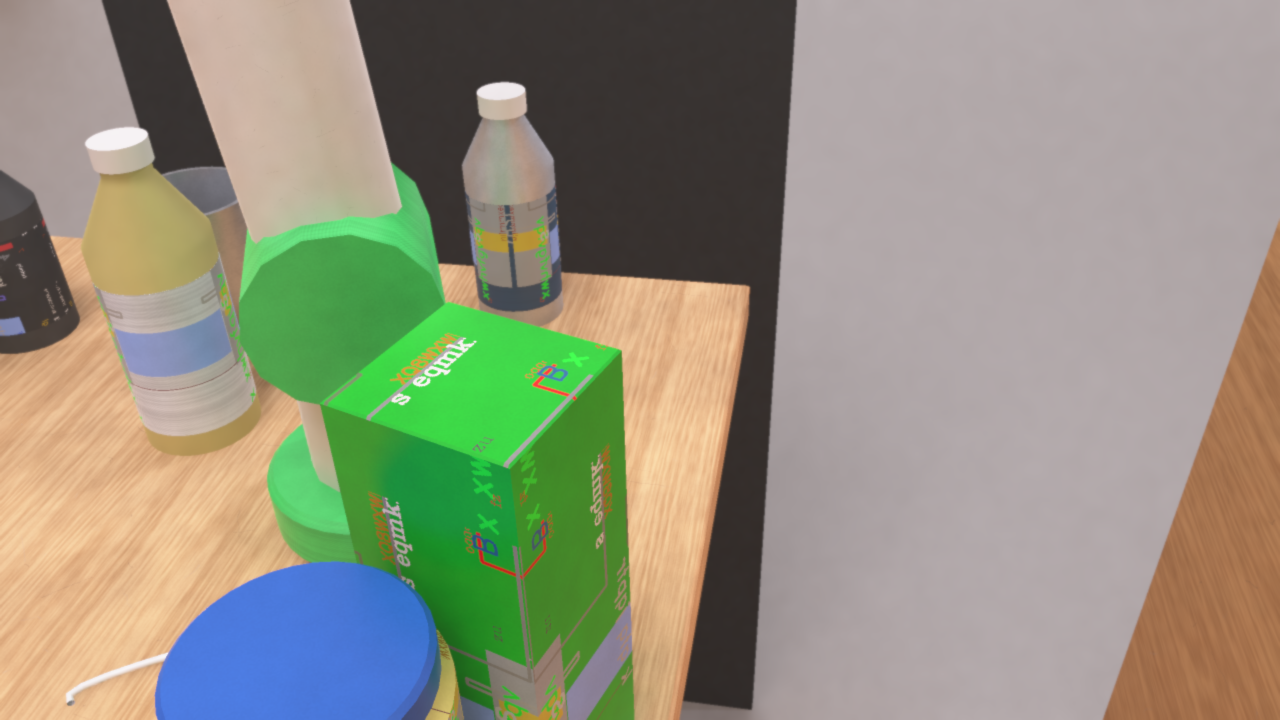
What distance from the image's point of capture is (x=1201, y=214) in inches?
108.08

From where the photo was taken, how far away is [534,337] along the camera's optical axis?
1.171 ft

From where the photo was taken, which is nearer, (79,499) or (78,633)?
(78,633)

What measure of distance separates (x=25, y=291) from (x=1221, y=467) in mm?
826

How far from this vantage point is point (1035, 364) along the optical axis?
221.2cm

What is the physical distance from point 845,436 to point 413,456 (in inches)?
69.74

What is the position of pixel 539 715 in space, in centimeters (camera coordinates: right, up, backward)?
(-3.4, -12.1, -36.5)

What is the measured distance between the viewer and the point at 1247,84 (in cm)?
348.7

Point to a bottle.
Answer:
(166, 302)

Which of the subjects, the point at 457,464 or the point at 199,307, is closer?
the point at 457,464

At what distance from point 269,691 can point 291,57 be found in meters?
0.245

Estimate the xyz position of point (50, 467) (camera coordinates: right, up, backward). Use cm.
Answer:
(-34.3, -6.3, -62.7)

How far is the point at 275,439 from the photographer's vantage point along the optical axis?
644mm

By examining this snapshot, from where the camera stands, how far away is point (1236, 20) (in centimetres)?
402.9

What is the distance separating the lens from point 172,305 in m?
0.580

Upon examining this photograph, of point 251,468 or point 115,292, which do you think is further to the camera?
point 251,468

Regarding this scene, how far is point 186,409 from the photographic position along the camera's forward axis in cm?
61.5

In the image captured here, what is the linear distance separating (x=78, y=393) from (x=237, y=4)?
38.2 cm
